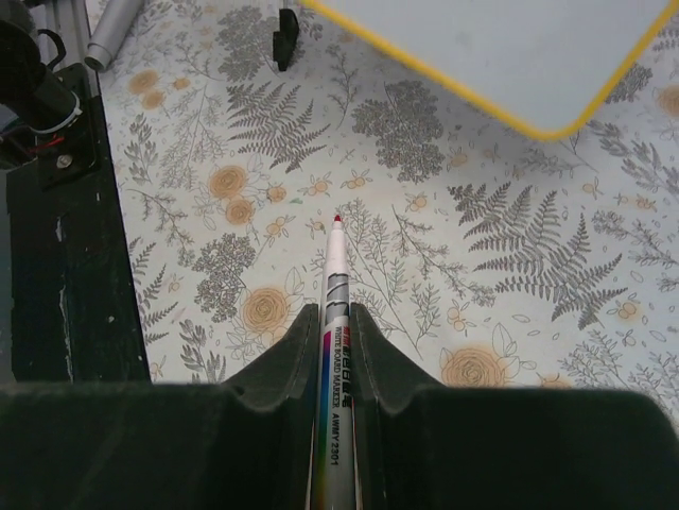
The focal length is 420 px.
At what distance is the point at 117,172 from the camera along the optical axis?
45.2cm

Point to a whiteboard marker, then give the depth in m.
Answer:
[334, 307], 0.140 m

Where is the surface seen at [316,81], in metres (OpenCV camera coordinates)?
(-0.026, -0.197, 0.459)

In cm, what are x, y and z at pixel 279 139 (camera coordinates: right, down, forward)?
(-6.2, -12.4, 43.1)

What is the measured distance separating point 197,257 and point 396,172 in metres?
0.200

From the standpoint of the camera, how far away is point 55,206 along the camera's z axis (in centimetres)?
44.8

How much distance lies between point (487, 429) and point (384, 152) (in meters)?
0.387

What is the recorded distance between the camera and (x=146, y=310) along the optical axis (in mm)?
370

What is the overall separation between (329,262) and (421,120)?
0.297 m

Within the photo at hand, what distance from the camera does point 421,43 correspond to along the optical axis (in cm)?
28.0

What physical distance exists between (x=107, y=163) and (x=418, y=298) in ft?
1.241

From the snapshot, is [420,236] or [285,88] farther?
[285,88]

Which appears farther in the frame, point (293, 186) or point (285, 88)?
point (285, 88)

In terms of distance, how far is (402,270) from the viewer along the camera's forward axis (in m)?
0.345

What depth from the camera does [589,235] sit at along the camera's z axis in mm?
329

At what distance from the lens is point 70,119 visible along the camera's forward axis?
1.582ft

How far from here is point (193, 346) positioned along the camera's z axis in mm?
347
